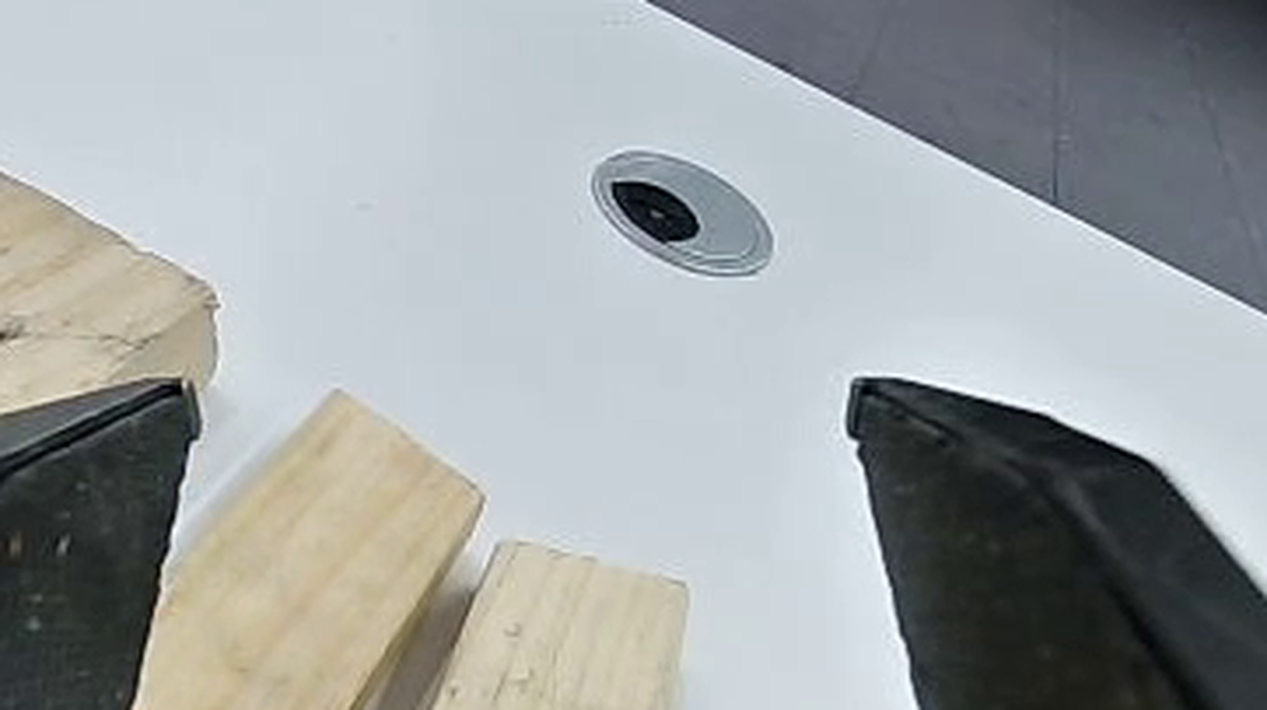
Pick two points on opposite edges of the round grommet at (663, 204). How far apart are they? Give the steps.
Actual size ≈ 5.9 cm
Edges: (596, 171), (768, 257)
Size in the image = √((768 − 596)² + (257 − 171)²) = 192 px
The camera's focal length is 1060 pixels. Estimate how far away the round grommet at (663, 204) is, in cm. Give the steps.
Depth = focal length × actual size / size in the image = 1060 × 5.9 / 192 = 32.6 cm
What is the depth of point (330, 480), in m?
0.18
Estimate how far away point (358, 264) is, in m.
0.26
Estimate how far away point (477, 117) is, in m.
0.33
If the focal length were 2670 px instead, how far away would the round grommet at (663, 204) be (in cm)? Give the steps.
Depth = focal length × actual size / size in the image = 2670 × 5.9 / 192 = 82.0 cm
